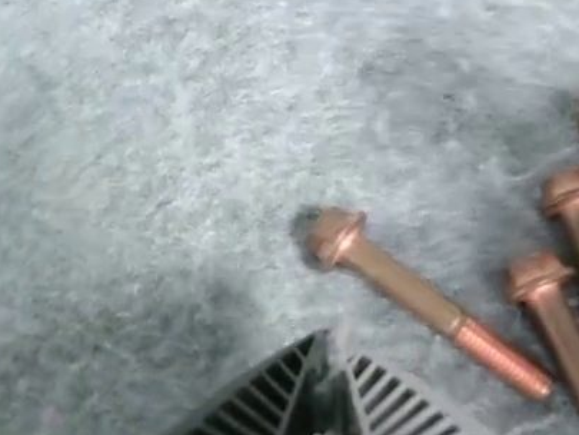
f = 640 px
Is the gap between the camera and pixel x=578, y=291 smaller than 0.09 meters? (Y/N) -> N
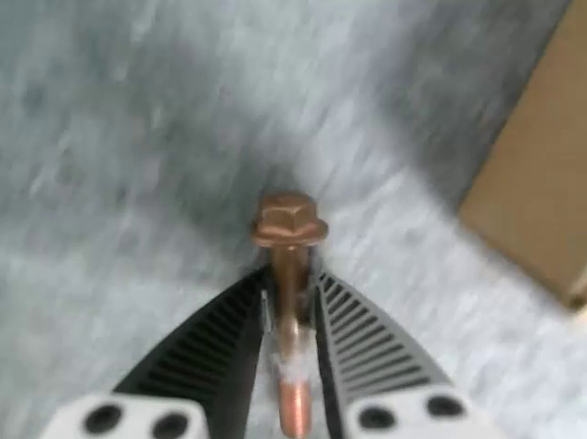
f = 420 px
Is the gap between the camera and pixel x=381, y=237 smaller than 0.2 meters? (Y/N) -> Y
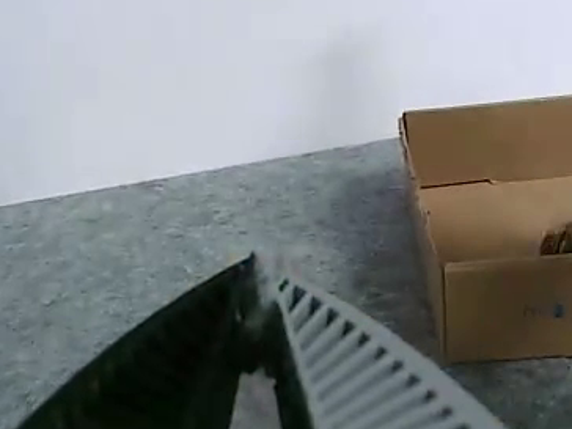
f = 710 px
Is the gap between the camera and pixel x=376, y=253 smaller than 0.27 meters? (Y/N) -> N
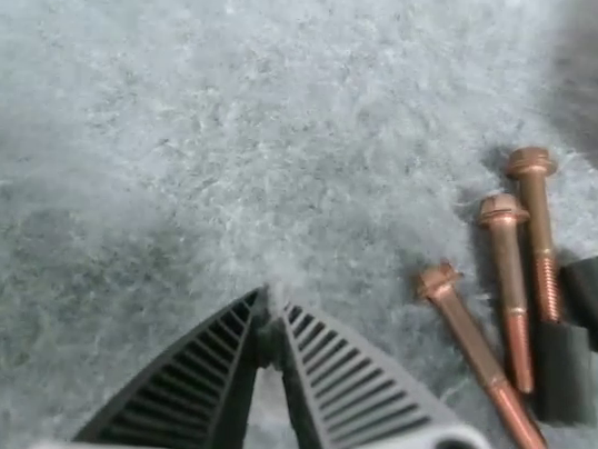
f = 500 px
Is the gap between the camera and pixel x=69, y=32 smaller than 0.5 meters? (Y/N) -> Y
